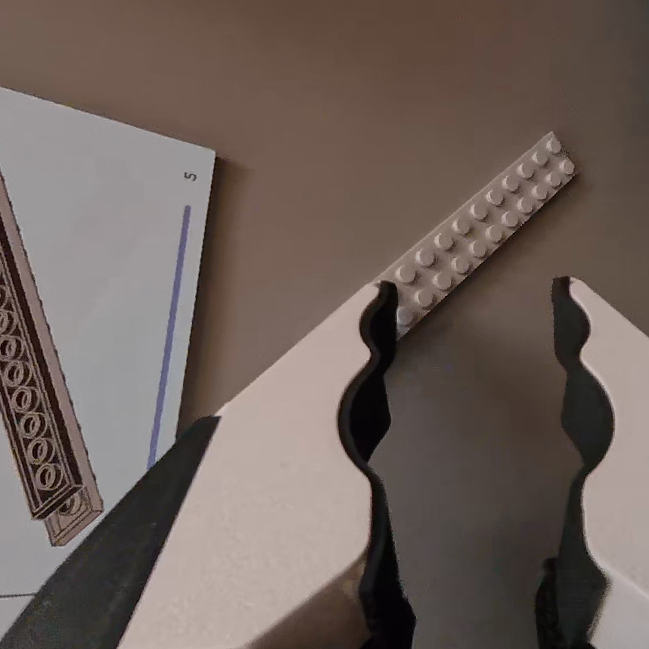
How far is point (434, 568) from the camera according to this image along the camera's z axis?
157 millimetres

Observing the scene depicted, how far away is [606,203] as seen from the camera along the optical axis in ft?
0.65

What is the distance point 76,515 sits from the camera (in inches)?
5.30

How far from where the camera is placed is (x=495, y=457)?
168mm

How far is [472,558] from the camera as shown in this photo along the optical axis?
16.1 cm

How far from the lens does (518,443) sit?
0.563 ft

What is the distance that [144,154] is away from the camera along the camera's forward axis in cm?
15.0
